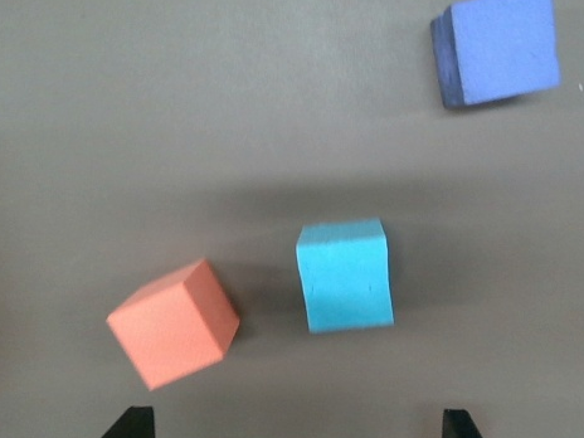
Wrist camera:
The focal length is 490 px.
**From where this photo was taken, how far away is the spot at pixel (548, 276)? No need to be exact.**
14in

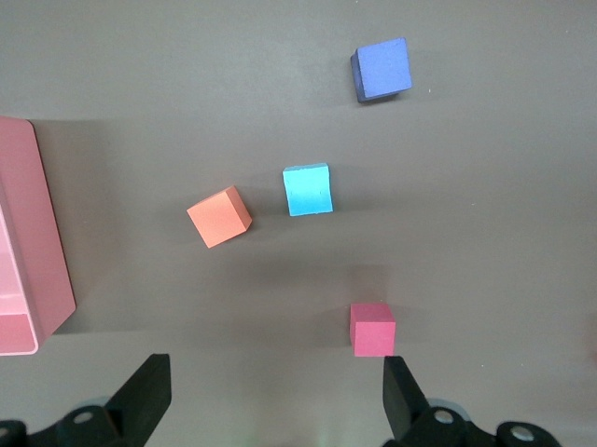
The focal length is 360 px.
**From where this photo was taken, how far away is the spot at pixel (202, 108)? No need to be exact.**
20in

